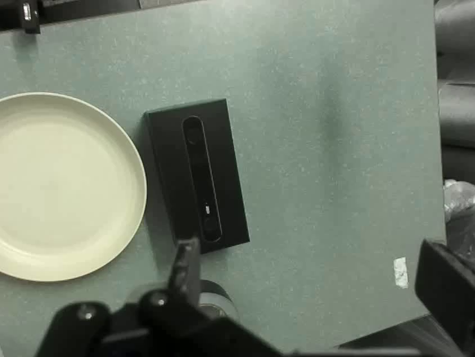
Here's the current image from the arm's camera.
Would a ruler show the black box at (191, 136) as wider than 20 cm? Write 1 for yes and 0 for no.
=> 0
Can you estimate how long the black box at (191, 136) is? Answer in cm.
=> approximately 19.9 cm
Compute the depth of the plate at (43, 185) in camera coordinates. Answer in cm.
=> approximately 56.4 cm
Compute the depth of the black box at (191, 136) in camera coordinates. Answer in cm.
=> approximately 53.2 cm
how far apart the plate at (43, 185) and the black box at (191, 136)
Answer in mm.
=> approximately 216 mm
